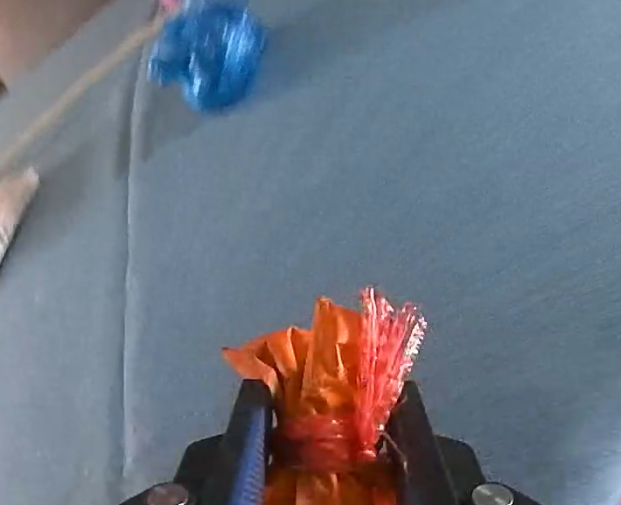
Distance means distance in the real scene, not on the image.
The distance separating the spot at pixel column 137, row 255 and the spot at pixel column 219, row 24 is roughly 15.0 centimetres.
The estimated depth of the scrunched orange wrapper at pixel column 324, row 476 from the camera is 10.0 centimetres.
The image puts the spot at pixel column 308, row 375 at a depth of 10.8 centimetres.
